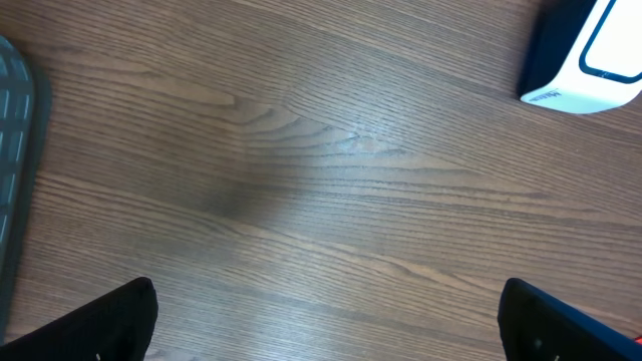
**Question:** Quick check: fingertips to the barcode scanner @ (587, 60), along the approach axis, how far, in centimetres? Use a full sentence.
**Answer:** The barcode scanner @ (587, 60) lies ahead of the gripper tips, along the gripper axis, by 24.7 cm.

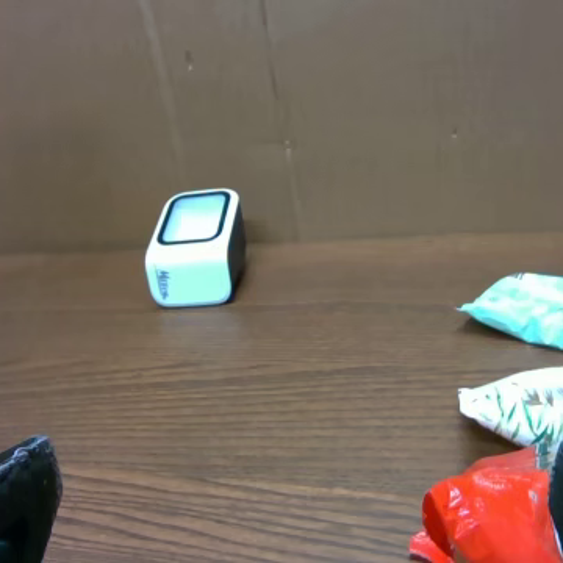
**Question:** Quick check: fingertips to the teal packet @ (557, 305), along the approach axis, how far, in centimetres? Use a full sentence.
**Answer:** The teal packet @ (557, 305) lies ahead of the gripper tips, along the gripper axis, by 28.4 cm.

